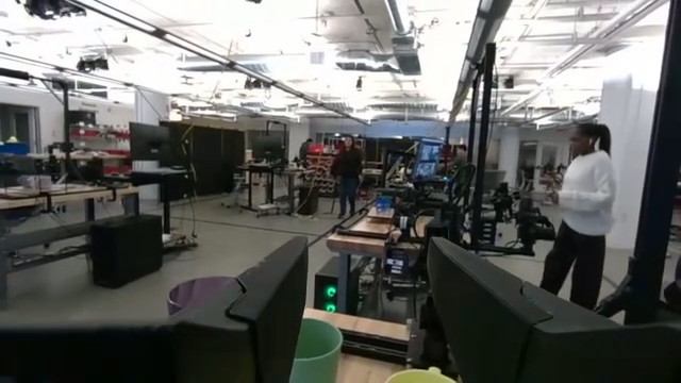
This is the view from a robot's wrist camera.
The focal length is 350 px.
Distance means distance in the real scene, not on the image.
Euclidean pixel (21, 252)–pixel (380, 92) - 4.61 metres
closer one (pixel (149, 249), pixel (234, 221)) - Pixel (149, 249)
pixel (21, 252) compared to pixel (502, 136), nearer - Pixel (21, 252)
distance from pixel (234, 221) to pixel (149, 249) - 1.88 metres
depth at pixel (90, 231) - 2.85 metres
